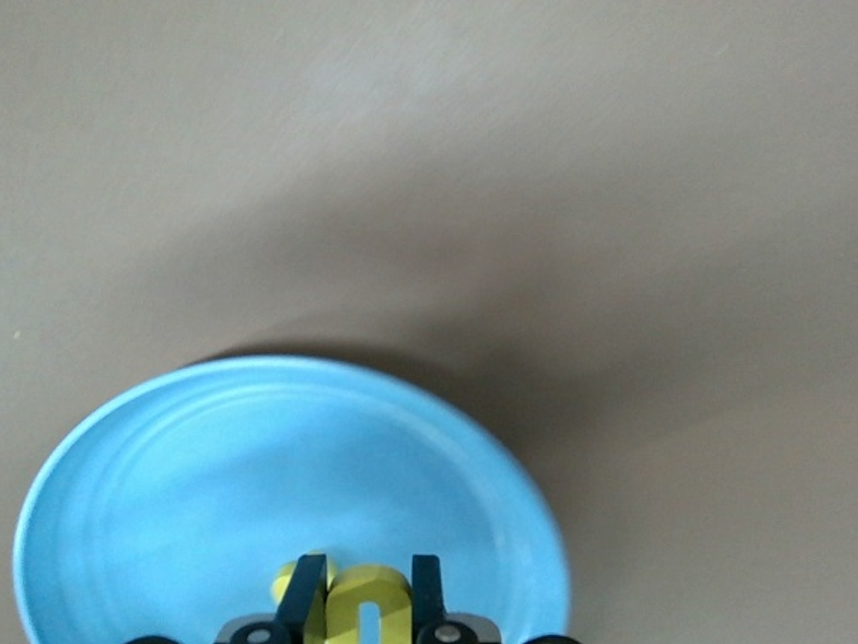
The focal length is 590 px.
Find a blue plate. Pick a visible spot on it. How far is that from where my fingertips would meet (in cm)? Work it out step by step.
Where the fingertips would meet: pixel (366, 588), depth ≈ 16.4 cm
Blue plate: pixel (223, 470), depth ≈ 20.9 cm
Forward = object depth − fingertip depth = 20.9 − 16.4 = 4.5 cm
Right of the fingertips ≈ -5.4 cm
Down from the fingertips ≈ -2.6 cm
Total distance = √(forward² + right² + down²) = √(4.5² + (-5.4)² + (-2.6)²) = 7.5 cm
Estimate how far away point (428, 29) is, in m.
0.17
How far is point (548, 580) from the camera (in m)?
0.20
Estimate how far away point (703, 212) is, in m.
0.18
